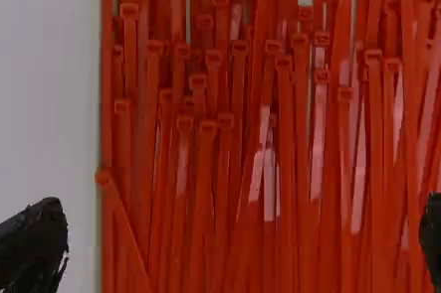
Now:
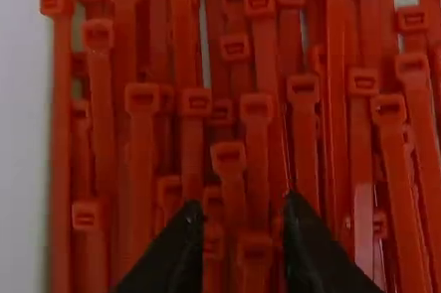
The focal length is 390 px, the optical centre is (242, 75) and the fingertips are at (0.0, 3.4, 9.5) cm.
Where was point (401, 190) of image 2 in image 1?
[285, 105]
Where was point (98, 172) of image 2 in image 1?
[127, 84]
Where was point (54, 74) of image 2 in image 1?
[102, 30]
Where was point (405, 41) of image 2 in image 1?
[301, 24]
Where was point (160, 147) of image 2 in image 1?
[162, 73]
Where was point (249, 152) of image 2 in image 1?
[208, 80]
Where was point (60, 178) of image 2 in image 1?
[106, 86]
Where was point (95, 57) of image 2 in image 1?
[128, 23]
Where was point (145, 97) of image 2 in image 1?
[155, 48]
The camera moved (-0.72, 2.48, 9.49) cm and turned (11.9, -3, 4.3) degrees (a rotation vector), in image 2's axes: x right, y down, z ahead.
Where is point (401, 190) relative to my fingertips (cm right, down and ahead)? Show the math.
Match in image 1: (285, 105)
Lens distortion: small
Without the rotation = (285, 105) rotated by (-11.9, 3, -4.3) degrees = (313, 185)
Disparity in x = 313 - 401 = -88 px
Pixels from centre = 313 - 242 = 71 px
Depth = (focal length × move right - pixels from centre × move ahead) / disparity = (390 × (-0.72) - 71 × 9.49) / (-88) = (-280.8 - 673.79) / (-88) = -954.59 / (-88) = 10.8 cm
Right of the camera = (x - centre x) × depth / focal length = (401 - 242) × 10.8 / 390 = 4.4 cm
Down from the camera = (y - centre y) × depth / focal length = (190 - 75) × 10.8 / 390 = 3.2 cm
From the fingertips = (right, down, depth) - fingertips = (4.4, 3.2, 10.8) - (0.0, 3.4, 9.5) = (4.4, -0.2, 1.3) cm
Is that point where the fingertips would close? maybe
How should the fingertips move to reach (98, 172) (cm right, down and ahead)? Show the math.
Match in image 1: (127, 84)
Lens distortion: small
Without the rotation = (127, 84) rotated by (-11.9, 3, -4.3) degrees = (150, 174)
Disparity in x = 150 - 98 = 52 px
Pixels from centre = 150 - 242 = -92 px
Depth = (focal length × move right - pixels from centre × move ahead) / disparity = (390 × (-0.72) - (-92) × 9.49) / 52 = (-280.8 - (-873.08)) / 52 = 592.28 / 52 = 11.4 cm
Right of the camera = (x - centre x) × depth / focal length = (98 - 242) × 11.4 / 390 = -4.2 cm
Down from the camera = (y - centre y) × depth / focal length = (172 - 75) × 11.4 / 390 = 2.8 cm
From the fingertips = (right, down, depth) - fingertips = (-4.2, 2.8, 11.4) - (0.0, 3.4, 9.5) = (-4.2, -0.6, 1.9) cm
Is that point where the fingertips would close? no
